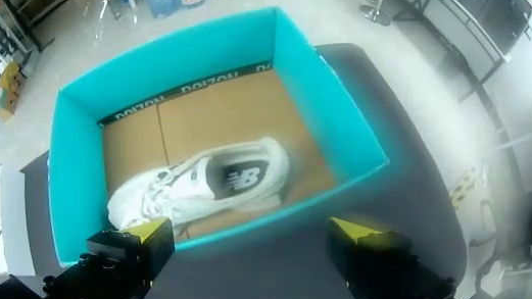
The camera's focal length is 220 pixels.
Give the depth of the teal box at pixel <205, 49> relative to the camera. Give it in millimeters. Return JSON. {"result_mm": 331}
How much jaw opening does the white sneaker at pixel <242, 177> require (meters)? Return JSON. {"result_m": 0.076}
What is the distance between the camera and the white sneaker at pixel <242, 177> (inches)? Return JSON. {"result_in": 11.7}
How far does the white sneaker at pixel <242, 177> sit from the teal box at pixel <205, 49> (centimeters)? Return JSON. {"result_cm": 21.6}
